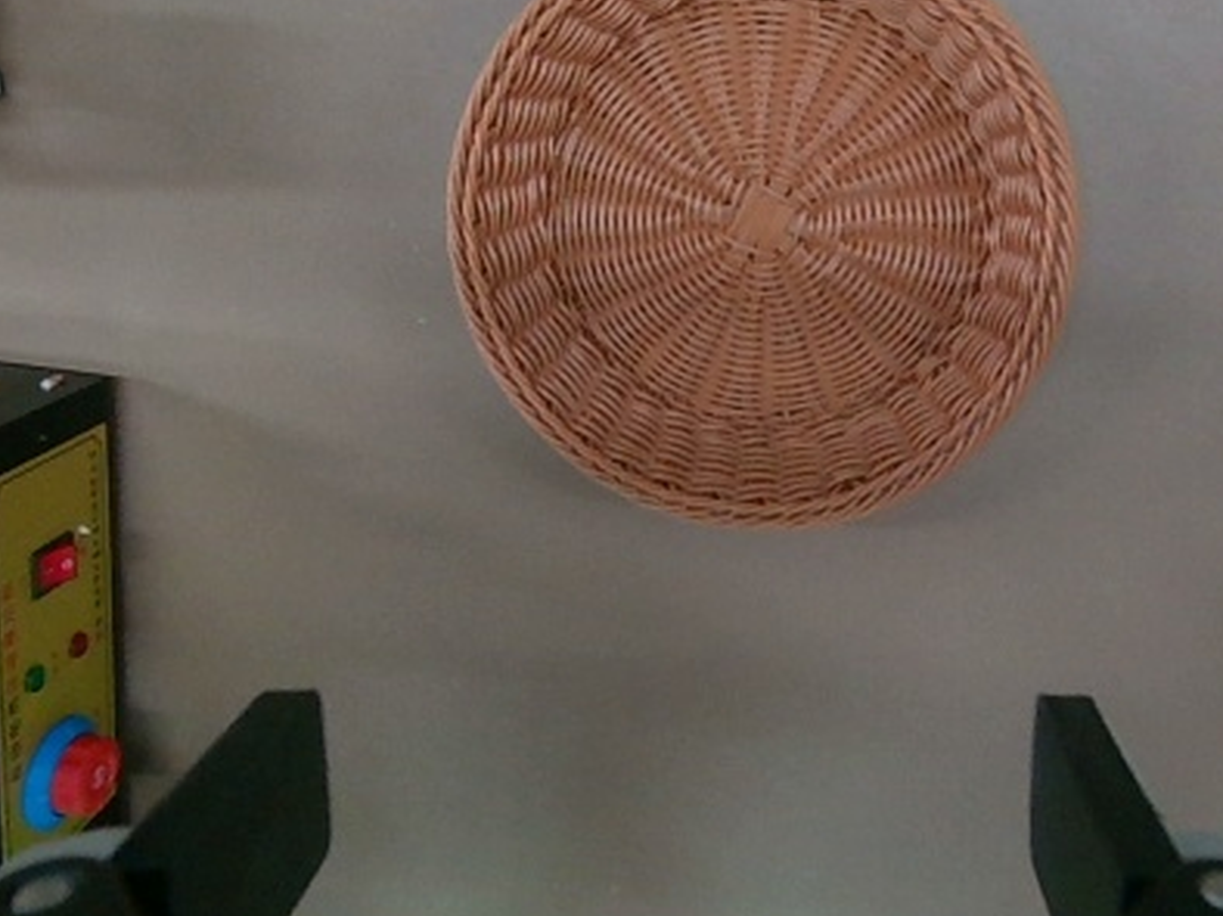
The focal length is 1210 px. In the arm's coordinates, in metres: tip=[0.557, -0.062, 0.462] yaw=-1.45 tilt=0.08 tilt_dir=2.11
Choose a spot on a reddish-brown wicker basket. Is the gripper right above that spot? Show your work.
Reddish-brown wicker basket: pixel (758, 231)
Where the gripper would land: (817, 252)
Offset right in the image ≈ -0.029 m
Offset up in the image ≈ 0.011 m
Image right, in the arm's axes = (cos(yaw), sin(yaw)) = (cos(-1.45), sin(-1.45)) = (0.121, -0.993)
Image up, in the arm's axes = (-sin(yaw), cos(yaw)) = (0.993, 0.121)
Move = offset right × image right + offset up × image up = -0.029 × (0.121, -0.993) + 0.011 × (0.993, 0.121) = (0.007, 0.030) m
Goal = tip + move = (0.557, -0.062) + (0.007, 0.030) = (0.564, -0.032) m
Distance to move = √(0.007² + 0.030²) = 0.031 m
Lined up (within 0.02 m)? 0.031 ≥ 0.02, so no
